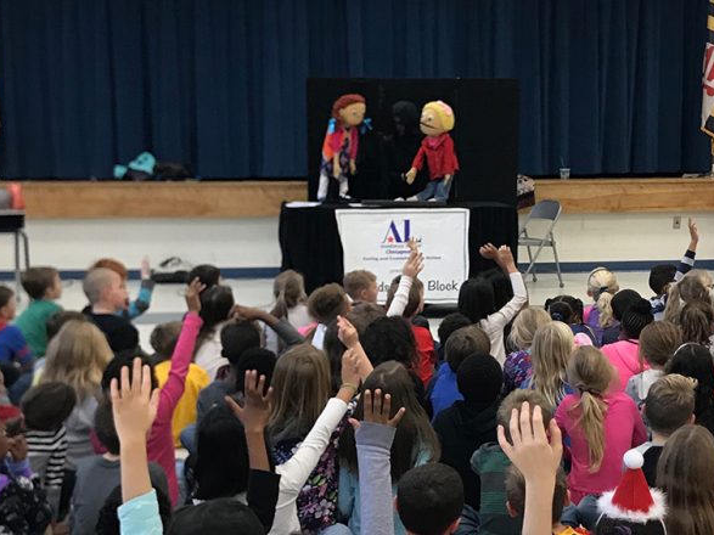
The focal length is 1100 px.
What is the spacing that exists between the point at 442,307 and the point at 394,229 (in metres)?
0.75

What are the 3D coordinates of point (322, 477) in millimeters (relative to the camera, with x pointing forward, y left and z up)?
(3072, 94, -585)

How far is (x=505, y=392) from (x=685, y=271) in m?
1.85

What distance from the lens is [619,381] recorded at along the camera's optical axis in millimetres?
3513

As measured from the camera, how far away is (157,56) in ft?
36.1

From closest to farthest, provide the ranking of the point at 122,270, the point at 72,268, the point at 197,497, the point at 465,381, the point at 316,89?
the point at 197,497 < the point at 465,381 < the point at 122,270 < the point at 316,89 < the point at 72,268

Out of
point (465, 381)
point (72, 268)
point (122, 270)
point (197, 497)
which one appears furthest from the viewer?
point (72, 268)

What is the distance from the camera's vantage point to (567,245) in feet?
36.4

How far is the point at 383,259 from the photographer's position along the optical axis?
8.13 meters

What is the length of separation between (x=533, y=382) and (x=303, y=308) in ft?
6.60

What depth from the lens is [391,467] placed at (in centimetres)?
300

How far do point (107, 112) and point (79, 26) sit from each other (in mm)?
867

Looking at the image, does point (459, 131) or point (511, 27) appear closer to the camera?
point (459, 131)

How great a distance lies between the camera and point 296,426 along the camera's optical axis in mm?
3070

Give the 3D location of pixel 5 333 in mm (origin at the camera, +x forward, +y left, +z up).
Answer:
(4805, 1507, -285)

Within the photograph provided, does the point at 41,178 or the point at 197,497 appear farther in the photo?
the point at 41,178

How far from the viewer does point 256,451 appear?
8.10 feet

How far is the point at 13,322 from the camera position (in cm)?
532

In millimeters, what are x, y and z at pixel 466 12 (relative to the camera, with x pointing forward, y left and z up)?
(11136, -1115, 2594)

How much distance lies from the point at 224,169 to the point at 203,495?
346 inches

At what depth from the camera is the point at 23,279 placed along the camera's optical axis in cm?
533

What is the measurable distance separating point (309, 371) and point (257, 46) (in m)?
8.34

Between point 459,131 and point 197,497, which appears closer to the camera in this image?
point 197,497
